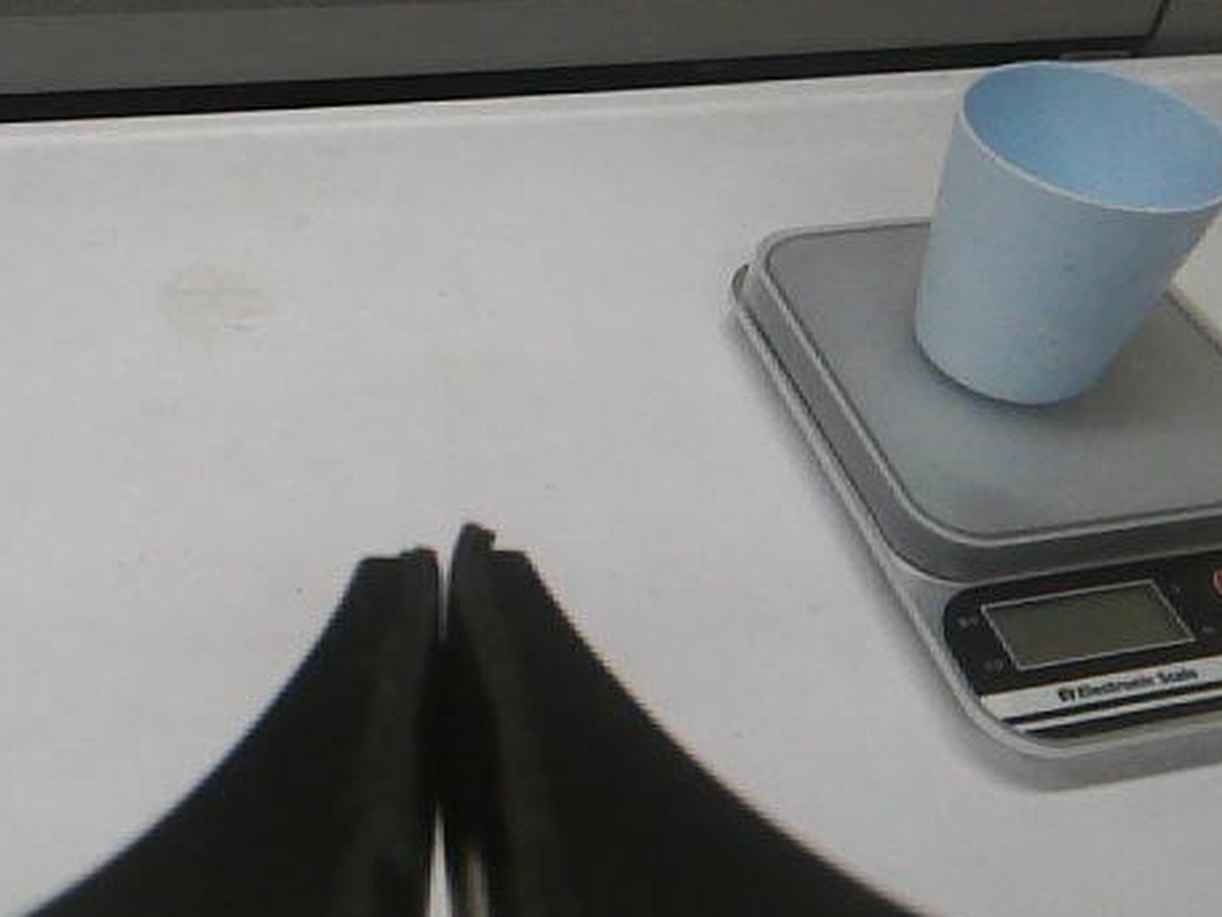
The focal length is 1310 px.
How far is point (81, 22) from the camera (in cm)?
55.7
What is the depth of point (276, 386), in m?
0.453
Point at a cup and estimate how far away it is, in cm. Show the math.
Location: (1060, 228)
Edges: (1032, 406), (1115, 76)
Apparent span = √((1115 − 1032)² + (406 − 76)²) = 340 px
Actual span ≈ 10.1 cm
Distance from the camera = focal length × actual span ÷ apparent span = 1310 × 10.1 ÷ 340 = 38.9 cm
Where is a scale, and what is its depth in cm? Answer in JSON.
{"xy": [1188, 479], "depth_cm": 38.8}
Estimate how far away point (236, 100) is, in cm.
59.5
